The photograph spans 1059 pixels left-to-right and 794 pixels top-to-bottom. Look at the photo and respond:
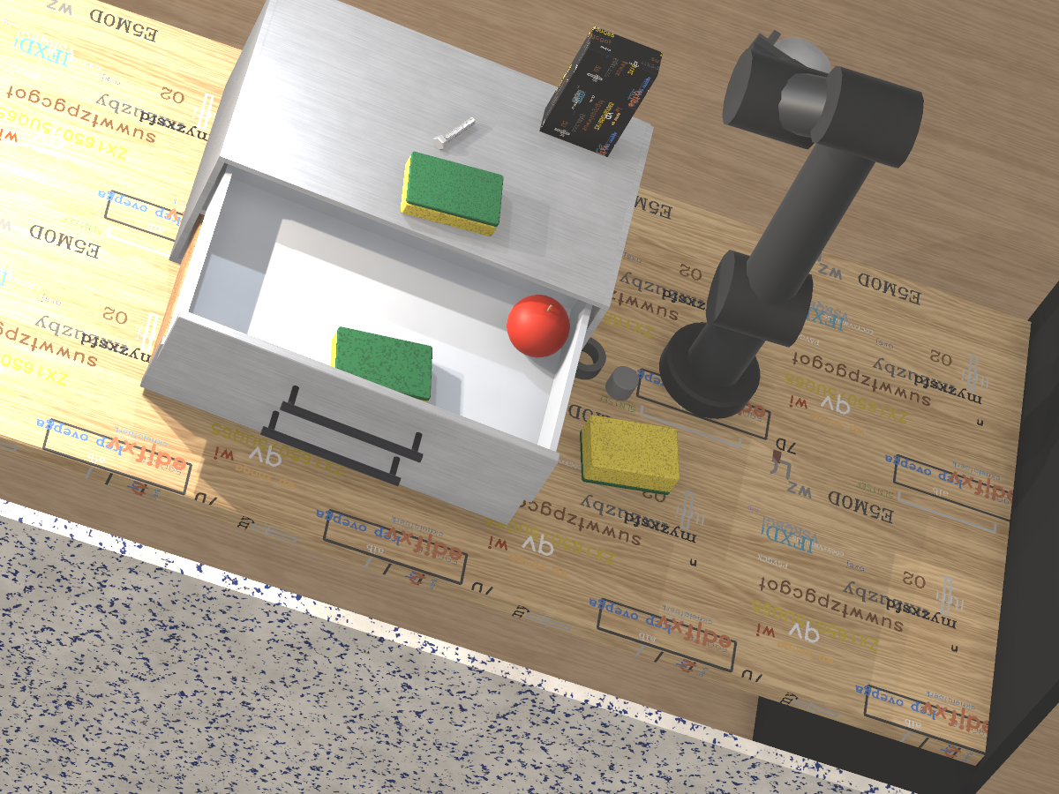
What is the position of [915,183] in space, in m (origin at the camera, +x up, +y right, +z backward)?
(0.332, 0.602, -6.932)

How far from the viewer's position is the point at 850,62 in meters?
7.021

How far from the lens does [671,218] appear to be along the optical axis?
217.54 inches

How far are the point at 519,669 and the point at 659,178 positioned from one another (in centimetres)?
196.1

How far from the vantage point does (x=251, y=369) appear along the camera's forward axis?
4989 mm

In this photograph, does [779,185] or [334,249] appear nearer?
[334,249]

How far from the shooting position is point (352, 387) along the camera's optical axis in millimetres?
4977

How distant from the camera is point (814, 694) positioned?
17.118 feet

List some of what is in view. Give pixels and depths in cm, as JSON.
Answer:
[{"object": "bolt", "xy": [453, 133], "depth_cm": 517.8}]

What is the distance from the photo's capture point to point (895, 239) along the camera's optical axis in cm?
685.8

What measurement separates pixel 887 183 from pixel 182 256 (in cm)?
194.3

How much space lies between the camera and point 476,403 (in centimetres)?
512.9

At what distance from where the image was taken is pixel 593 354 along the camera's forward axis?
211.12 inches

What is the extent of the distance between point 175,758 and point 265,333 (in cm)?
50.9

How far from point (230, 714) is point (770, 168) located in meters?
2.055

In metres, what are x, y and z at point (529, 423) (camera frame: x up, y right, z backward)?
(-0.031, -0.001, -5.139)

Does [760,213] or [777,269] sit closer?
[777,269]
